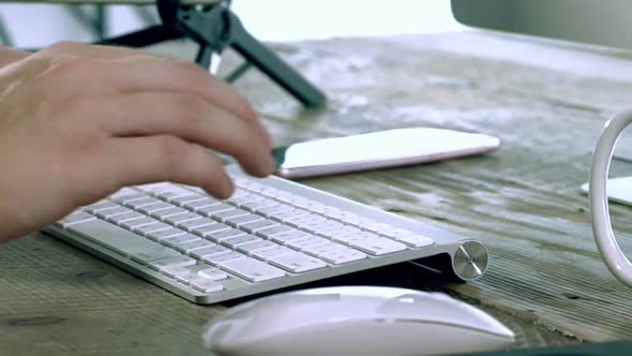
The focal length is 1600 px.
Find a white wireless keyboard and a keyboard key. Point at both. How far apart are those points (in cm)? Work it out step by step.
White wireless keyboard: at (251, 237), depth: about 69.0 cm
Keyboard key: at (114, 237), depth: about 70.5 cm
Difference across the image: about 6.1 cm
Depth difference = 70.5 - 69.0 = 1.5 cm
Total distance = sqrt(difference across the image^2 + depth difference^2) = sqrt(6.1^2 + 1.5^2) = 6.3 cm
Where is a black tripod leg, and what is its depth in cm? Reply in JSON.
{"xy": [274, 67], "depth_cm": 113.7}
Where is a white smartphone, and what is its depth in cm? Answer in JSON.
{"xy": [377, 151], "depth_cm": 89.0}
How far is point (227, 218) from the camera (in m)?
0.719
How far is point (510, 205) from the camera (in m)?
0.808
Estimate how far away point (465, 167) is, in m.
0.888
